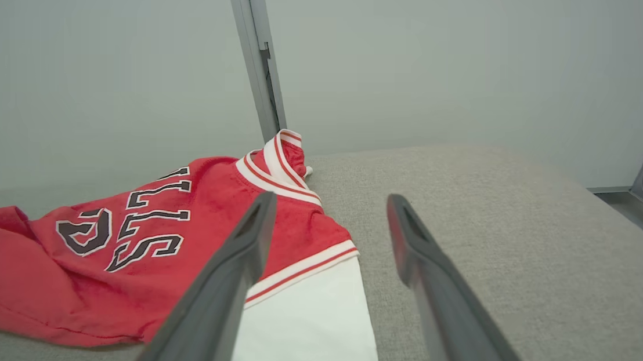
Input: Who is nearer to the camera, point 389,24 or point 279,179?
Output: I'd say point 279,179.
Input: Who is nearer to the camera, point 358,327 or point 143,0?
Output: I'd say point 358,327.
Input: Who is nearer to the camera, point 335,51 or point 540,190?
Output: I'd say point 540,190.
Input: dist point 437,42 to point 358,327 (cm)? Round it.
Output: Estimated: 60 centimeters.
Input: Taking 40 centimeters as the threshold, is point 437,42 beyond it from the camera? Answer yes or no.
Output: yes
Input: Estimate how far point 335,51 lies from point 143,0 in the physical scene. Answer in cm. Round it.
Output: They're about 40 centimeters apart.
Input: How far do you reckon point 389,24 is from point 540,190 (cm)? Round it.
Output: Just about 44 centimeters.
